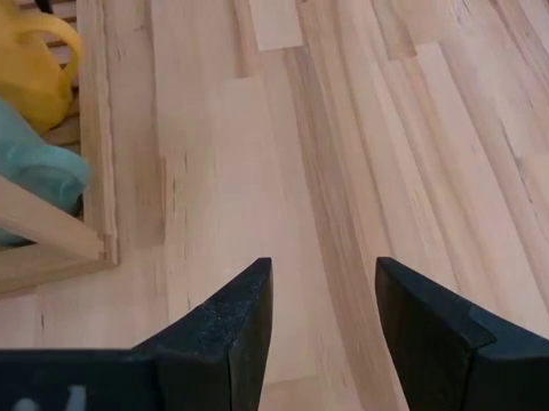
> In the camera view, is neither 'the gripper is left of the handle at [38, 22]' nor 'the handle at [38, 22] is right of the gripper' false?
no
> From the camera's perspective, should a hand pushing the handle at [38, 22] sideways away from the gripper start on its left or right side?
right
